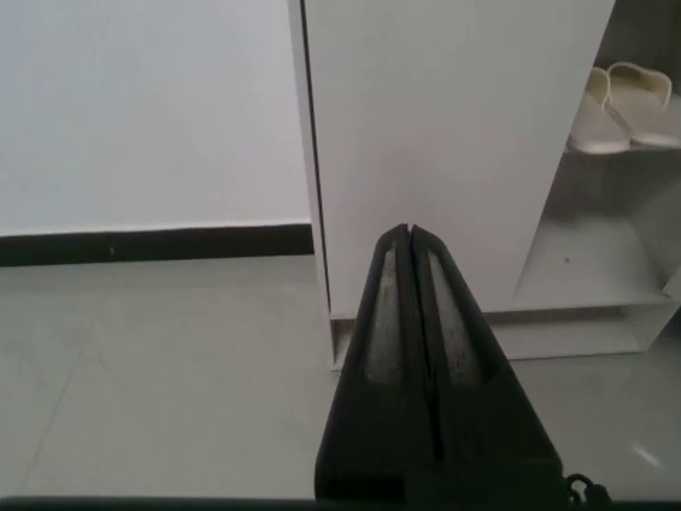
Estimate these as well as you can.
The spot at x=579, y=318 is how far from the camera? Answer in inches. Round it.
28
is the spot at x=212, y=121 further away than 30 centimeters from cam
Yes.
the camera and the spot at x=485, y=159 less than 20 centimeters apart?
No.
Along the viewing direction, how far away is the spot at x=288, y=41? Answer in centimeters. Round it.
59
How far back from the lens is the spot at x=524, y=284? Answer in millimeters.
610
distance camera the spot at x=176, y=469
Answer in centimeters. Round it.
60
